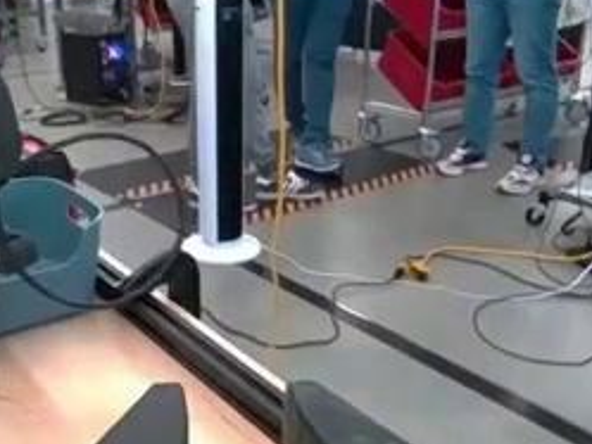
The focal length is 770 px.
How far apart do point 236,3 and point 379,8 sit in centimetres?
174.1

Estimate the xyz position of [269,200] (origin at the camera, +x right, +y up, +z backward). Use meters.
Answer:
(-0.127, 0.090, -3.432)

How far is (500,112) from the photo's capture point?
4.168 metres

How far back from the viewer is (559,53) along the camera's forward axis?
4373mm

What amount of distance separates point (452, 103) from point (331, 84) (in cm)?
73.2

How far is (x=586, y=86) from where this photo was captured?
14.187ft

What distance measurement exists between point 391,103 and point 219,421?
12.905 feet

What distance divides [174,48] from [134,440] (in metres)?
5.097

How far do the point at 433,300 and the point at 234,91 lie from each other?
96.2cm

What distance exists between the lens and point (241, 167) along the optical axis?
279.4cm

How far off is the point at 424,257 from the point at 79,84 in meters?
2.906

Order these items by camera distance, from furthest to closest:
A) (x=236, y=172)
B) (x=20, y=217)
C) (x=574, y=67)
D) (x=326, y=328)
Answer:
(x=574, y=67) > (x=236, y=172) > (x=326, y=328) > (x=20, y=217)

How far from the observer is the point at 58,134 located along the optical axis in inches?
169.55

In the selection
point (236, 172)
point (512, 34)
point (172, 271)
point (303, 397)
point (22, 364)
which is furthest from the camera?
point (512, 34)

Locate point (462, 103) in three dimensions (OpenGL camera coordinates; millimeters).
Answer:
(803, 584, -4122)

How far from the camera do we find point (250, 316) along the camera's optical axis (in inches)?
95.31

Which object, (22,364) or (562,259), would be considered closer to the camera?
(22,364)

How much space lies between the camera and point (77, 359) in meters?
0.530

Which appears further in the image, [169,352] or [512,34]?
[512,34]

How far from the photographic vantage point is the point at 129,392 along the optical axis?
49.5 cm

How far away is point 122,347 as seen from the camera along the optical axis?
552mm

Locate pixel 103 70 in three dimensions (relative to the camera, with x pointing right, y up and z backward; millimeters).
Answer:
(-1225, 964, -4829)

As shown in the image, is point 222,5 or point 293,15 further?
point 293,15
